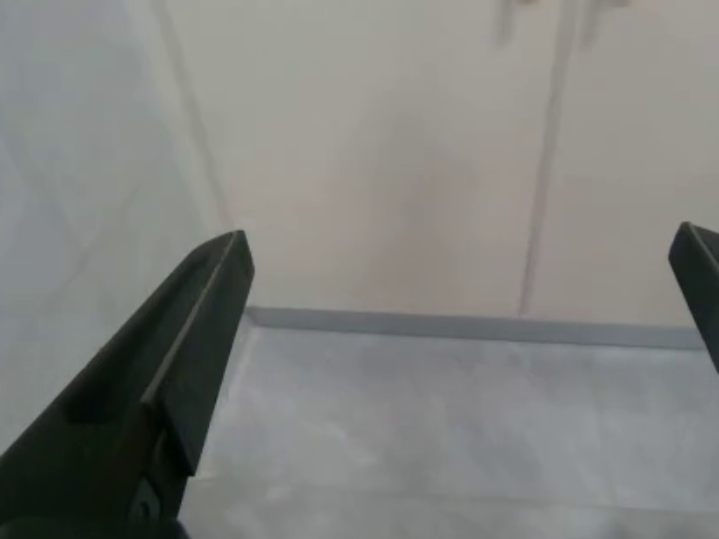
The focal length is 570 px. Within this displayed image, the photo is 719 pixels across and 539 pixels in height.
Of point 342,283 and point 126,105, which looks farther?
point 342,283

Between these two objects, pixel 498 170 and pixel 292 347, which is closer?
pixel 498 170

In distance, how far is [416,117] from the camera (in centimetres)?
58.2

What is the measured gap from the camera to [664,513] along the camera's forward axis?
653 millimetres

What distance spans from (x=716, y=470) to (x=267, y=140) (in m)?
0.695

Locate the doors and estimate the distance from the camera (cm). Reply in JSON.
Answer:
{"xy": [390, 110], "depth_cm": 58.1}

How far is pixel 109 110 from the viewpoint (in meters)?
0.547

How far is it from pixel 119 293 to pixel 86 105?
17.9 centimetres

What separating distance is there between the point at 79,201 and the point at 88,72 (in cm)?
11.4

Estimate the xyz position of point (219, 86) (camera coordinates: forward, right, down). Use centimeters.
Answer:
(59.7, -14.4, -18.9)

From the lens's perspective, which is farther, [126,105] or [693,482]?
[693,482]

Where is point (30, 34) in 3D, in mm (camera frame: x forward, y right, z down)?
(455, -251, -181)

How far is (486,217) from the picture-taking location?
653 mm

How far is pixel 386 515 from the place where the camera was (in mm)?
693

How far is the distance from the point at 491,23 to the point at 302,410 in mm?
555

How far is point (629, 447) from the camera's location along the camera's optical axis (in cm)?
71.6

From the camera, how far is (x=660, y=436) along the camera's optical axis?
2.365 ft

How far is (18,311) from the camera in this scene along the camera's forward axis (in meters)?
0.459
